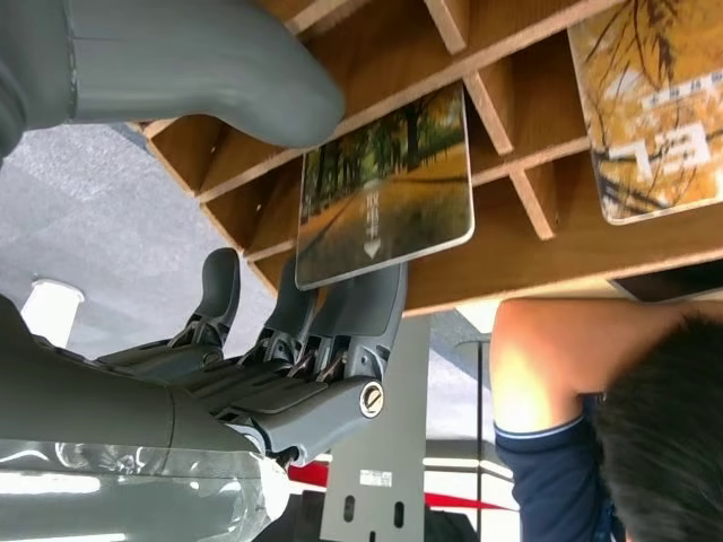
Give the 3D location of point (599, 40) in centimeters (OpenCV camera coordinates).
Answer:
(3.9, -3.8, 8.3)

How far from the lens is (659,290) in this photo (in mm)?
309

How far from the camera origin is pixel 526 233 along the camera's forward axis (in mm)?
114

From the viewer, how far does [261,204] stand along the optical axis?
0.150 metres

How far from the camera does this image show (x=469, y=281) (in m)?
0.118

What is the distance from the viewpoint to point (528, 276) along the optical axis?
10.8 cm

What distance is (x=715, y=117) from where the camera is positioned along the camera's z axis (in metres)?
0.073

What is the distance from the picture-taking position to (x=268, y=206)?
5.92 inches

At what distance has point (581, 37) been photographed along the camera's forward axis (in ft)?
0.276

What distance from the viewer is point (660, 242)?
0.307ft
